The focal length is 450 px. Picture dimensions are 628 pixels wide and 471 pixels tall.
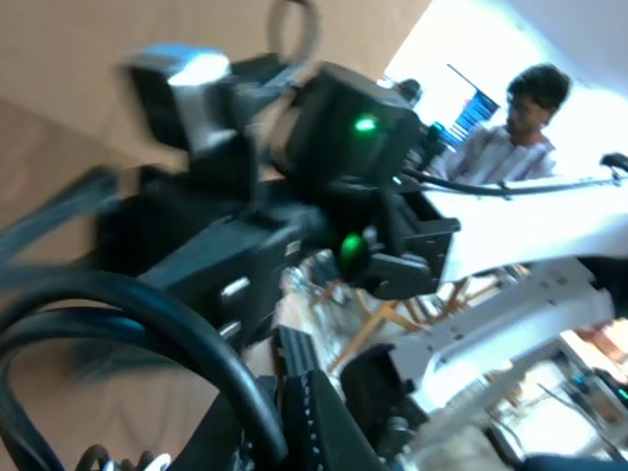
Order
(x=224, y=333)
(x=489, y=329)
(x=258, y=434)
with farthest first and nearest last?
(x=489, y=329) > (x=224, y=333) > (x=258, y=434)

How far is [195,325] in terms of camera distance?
0.07 meters

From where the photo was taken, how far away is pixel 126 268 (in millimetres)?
232

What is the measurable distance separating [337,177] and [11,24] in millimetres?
717

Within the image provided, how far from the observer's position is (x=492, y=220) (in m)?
0.31

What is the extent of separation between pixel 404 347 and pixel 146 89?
0.34 meters

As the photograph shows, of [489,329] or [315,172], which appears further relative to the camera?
[489,329]

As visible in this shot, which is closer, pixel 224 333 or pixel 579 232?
pixel 224 333

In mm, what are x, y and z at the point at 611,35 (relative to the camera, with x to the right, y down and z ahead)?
(2620, -1764, 4152)

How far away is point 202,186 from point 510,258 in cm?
22.9

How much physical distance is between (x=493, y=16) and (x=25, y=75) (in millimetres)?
4062

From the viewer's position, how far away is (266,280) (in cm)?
19.2

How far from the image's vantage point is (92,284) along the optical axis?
0.07 meters

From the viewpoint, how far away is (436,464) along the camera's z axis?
1960 millimetres

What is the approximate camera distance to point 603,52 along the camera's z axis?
4.22m

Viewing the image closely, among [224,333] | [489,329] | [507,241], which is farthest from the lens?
[489,329]

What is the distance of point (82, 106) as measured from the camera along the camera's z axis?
0.77 metres

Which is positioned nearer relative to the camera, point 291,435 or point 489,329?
point 291,435

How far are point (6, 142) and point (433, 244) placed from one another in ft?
2.18

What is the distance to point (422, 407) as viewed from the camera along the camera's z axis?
1.375ft

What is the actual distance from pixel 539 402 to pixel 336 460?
3389 millimetres

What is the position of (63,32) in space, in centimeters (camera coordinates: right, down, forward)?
(-40.7, -32.9, 70.1)

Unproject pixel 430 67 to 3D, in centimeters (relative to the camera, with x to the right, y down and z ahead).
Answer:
(79.3, -114.7, 314.7)
